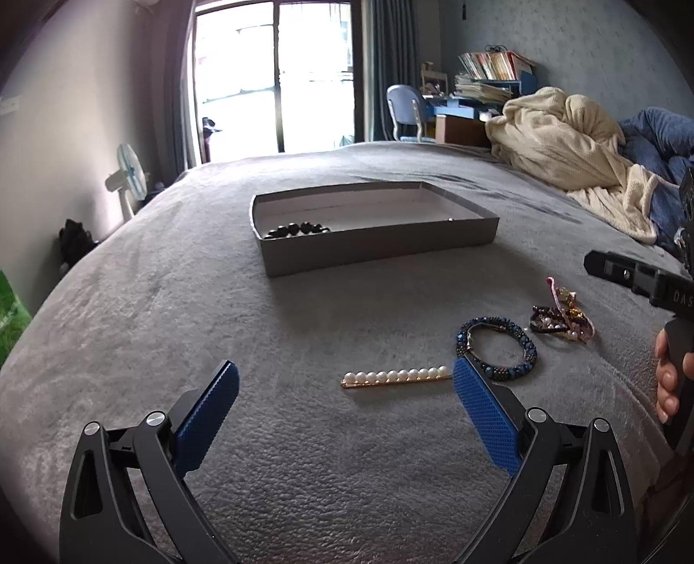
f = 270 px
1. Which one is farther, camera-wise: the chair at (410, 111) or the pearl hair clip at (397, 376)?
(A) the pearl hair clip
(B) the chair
(B) the chair
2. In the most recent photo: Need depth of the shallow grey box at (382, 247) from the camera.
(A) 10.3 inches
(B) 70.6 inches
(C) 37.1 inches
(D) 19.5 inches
(A) 10.3 inches
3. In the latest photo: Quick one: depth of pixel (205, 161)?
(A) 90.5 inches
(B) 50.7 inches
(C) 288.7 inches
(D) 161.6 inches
(A) 90.5 inches
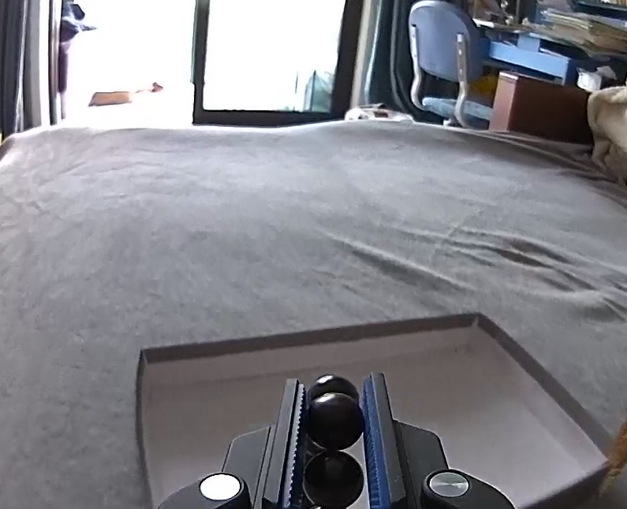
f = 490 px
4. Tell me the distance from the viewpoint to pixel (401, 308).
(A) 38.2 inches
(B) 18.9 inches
(B) 18.9 inches
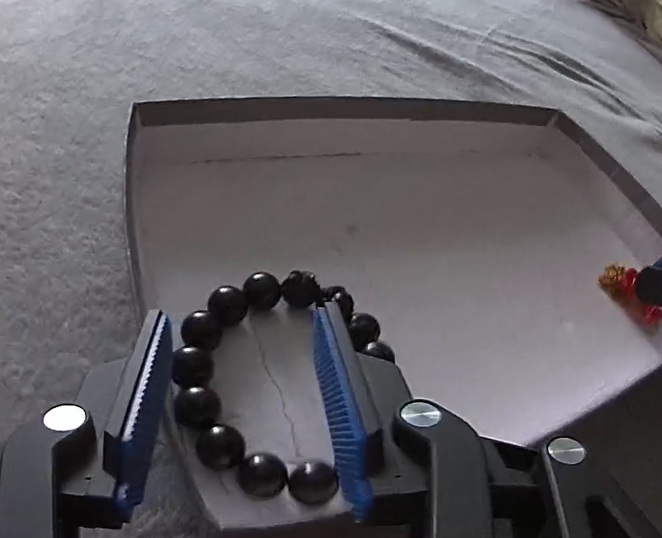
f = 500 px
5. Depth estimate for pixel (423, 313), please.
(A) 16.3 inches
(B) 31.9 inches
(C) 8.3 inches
(C) 8.3 inches
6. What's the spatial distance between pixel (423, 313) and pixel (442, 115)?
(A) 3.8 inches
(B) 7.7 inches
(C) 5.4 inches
(C) 5.4 inches
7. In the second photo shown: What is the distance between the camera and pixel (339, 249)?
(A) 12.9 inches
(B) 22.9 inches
(B) 22.9 inches
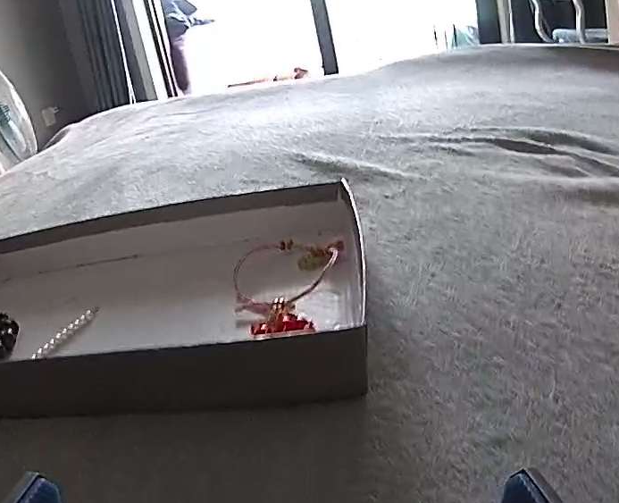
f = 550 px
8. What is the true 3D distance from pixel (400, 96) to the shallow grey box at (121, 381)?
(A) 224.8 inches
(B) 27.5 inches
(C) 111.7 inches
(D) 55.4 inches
(B) 27.5 inches
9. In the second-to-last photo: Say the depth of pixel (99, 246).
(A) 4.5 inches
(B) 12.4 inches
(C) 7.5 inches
(C) 7.5 inches
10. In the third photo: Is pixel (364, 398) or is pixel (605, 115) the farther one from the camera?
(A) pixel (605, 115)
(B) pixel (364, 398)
(A) pixel (605, 115)
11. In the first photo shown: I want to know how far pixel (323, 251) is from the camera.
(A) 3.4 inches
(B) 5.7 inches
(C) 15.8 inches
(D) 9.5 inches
(D) 9.5 inches
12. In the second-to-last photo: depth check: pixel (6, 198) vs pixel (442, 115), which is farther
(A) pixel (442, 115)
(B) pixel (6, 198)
(A) pixel (442, 115)
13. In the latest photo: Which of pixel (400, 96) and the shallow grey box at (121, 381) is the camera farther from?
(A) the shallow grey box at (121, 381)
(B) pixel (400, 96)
(B) pixel (400, 96)
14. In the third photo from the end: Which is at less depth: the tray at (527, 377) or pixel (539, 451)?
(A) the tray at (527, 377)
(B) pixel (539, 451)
(B) pixel (539, 451)
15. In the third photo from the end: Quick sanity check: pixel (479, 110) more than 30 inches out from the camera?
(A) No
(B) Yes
(B) Yes
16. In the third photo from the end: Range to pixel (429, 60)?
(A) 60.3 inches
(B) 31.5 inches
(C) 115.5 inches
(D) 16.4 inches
(A) 60.3 inches
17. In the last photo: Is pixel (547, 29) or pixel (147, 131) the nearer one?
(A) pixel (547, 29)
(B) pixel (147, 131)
(B) pixel (147, 131)
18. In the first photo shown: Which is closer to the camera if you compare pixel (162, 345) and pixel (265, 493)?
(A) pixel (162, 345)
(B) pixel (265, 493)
(B) pixel (265, 493)
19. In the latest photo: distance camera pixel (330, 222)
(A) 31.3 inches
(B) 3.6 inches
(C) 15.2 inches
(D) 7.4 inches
(C) 15.2 inches
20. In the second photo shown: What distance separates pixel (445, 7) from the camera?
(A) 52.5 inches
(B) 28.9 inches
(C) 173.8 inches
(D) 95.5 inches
(A) 52.5 inches
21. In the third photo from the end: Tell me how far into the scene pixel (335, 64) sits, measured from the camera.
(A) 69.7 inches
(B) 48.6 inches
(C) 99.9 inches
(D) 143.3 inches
(C) 99.9 inches
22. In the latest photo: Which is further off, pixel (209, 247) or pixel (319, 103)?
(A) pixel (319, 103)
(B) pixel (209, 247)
(A) pixel (319, 103)
